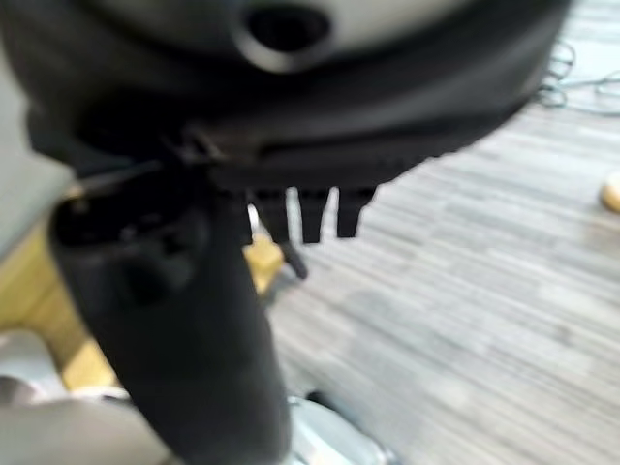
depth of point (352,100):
0.050 m
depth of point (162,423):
0.082 m
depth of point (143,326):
0.069 m
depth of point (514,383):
0.484 m
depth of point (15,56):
0.044 m
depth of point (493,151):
0.723 m
